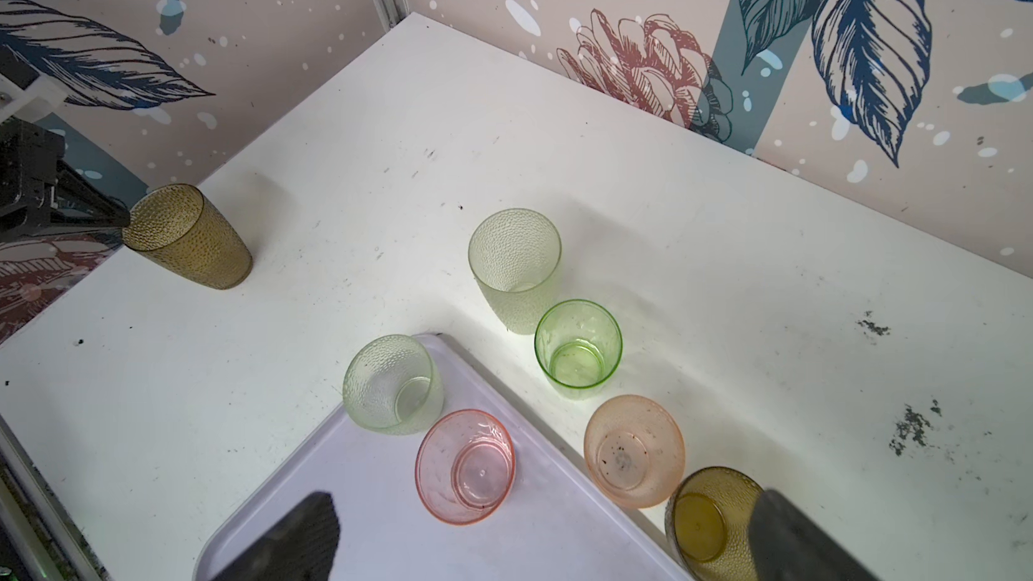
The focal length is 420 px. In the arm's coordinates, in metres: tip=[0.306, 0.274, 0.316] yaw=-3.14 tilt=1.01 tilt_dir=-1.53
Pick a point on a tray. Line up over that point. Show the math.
Tray: pixel (552, 577)
Going straight down, the gripper lands at: (565, 534)
Error right in the image ≈ -0.011 m
Error up in the image ≈ -0.029 m
Image right, in the arm's axes = (cos(yaw), sin(yaw)) = (cos(-3.14), sin(-3.14)) = (-1.000, -0.002)
Image up, in the arm's axes = (-sin(yaw), cos(yaw)) = (0.002, -1.000)
Move = error right × image right + error up × image up = -0.011 × (-1.000, -0.002) + (-0.029) × (0.002, -1.000) = (0.011, 0.029) m
New position = tip + move = (0.306, 0.274) + (0.011, 0.029) = (0.317, 0.303) m
Length of the move = √(0.011² + 0.029²) = 0.031 m
Lined up already (within 0.02 m)? 0.031 ≥ 0.02, so no
